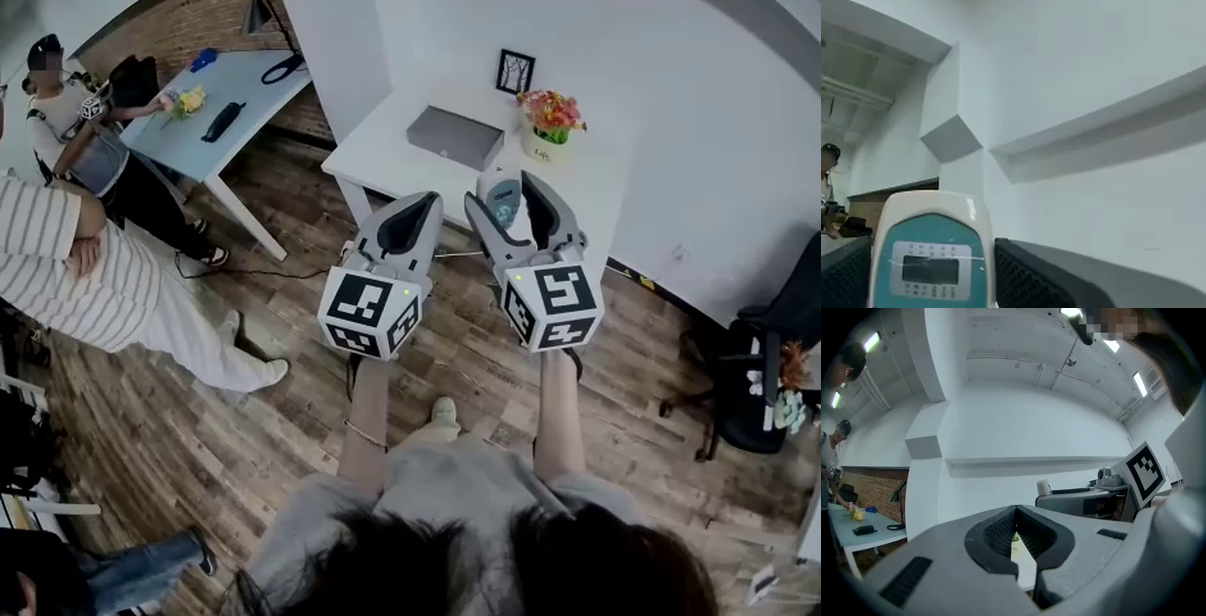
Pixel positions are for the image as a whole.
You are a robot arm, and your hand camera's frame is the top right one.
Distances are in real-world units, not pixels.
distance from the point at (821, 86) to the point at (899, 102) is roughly 122.0 cm
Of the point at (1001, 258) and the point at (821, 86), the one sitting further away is the point at (821, 86).
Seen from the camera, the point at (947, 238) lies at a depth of 8.2 cm.
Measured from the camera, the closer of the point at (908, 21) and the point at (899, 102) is the point at (908, 21).
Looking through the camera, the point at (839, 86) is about 206.8 cm away.
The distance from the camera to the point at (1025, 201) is 99.4 cm.
